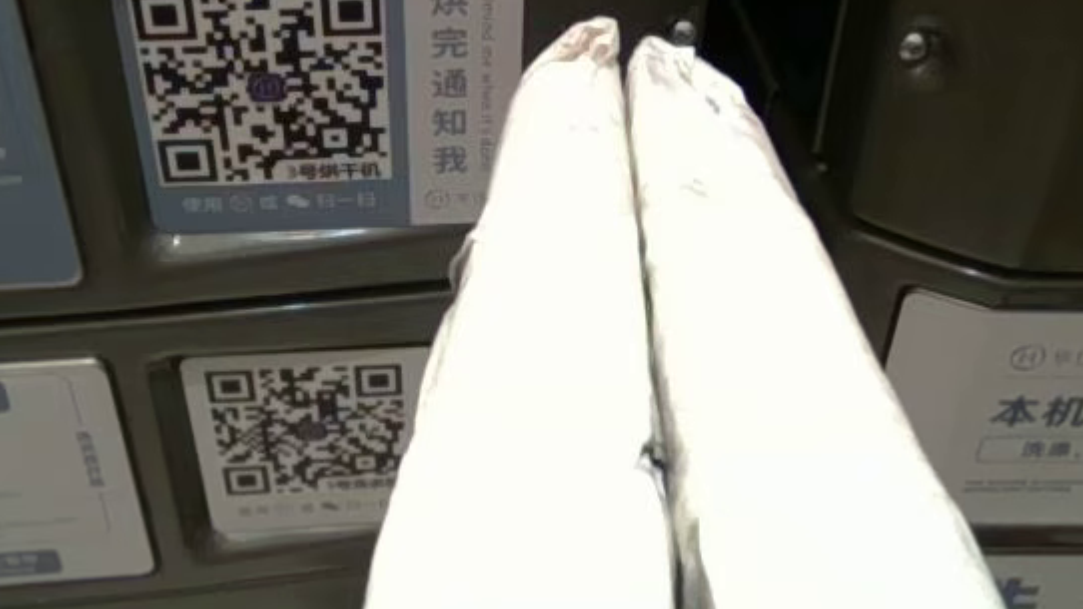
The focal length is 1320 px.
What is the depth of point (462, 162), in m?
0.355
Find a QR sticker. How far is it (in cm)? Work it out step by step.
Position in the image: (266, 86)
Opposite edges: (143, 86), (389, 78)
Size in pixels = √((389 - 143)² + (86 - 78)²) = 246 px
Physical size ≈ 6.1 cm
Distance from the camera = focal length · physical size / size in pixels = 1320 · 6.1 / 246 = 32.7 cm
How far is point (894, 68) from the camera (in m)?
0.371
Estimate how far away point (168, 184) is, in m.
0.348
